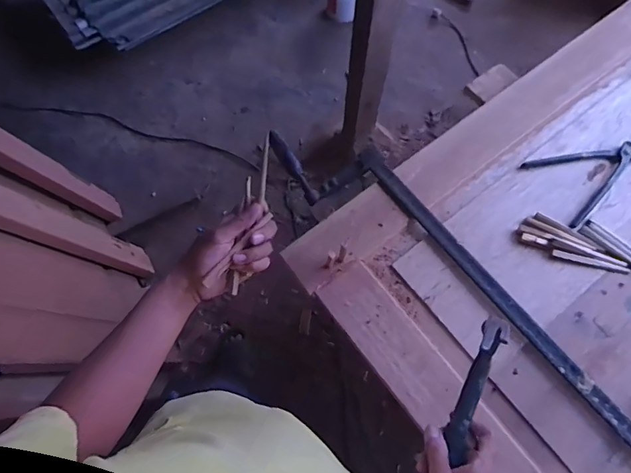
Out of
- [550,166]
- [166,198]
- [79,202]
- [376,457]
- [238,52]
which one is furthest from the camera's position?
[238,52]

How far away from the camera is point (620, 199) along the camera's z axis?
78.4 centimetres

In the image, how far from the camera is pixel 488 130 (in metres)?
0.832

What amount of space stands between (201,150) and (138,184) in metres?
0.339

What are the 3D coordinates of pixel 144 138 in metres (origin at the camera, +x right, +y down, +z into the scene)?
(-0.818, -0.467, 1.968)

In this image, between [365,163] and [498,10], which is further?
[498,10]

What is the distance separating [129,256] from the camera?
5.218 ft

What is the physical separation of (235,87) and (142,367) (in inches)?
66.73

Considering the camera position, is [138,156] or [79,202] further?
[138,156]

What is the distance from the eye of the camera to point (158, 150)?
6.469 feet

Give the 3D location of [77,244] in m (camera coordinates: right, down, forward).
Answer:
(-0.825, 0.027, 1.417)

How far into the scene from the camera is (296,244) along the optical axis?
75.7 centimetres

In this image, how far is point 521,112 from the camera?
85.1cm

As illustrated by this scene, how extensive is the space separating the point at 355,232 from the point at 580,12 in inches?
78.87

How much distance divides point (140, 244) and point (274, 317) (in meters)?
0.672

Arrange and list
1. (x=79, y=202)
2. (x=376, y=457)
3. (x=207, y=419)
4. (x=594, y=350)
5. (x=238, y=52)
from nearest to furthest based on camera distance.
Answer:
(x=207, y=419) → (x=594, y=350) → (x=376, y=457) → (x=79, y=202) → (x=238, y=52)

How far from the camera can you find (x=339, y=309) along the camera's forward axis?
705 millimetres

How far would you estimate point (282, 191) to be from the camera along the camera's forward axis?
5.788 feet

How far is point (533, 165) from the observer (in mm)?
817

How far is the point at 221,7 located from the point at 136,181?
0.942 metres

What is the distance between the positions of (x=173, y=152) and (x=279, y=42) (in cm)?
83.7

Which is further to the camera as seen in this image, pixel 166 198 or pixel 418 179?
pixel 166 198

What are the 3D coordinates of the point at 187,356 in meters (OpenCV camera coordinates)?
(-0.466, 0.433, 1.496)
